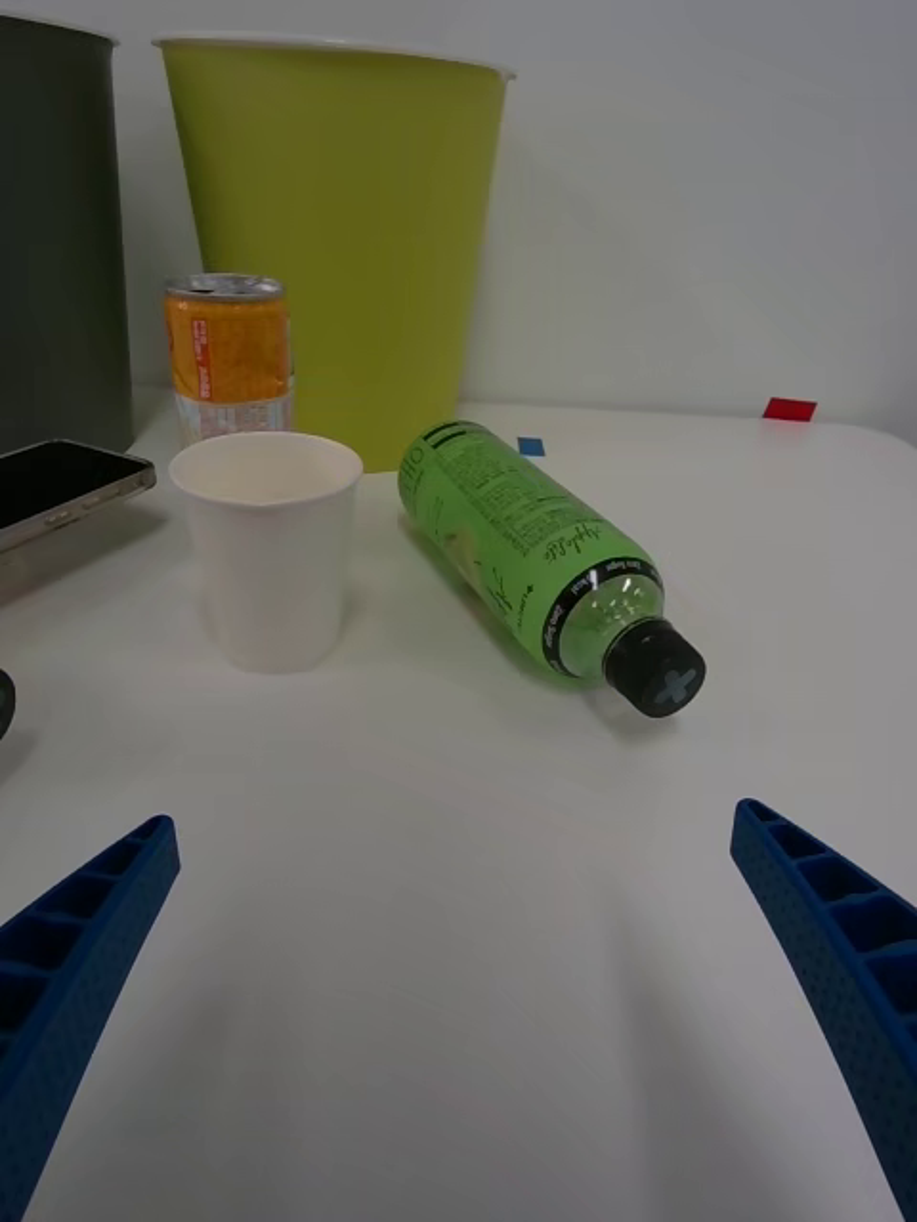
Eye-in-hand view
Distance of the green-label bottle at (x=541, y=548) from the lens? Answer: 0.296 m from the camera.
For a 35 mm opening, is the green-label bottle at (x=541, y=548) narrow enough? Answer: Nope
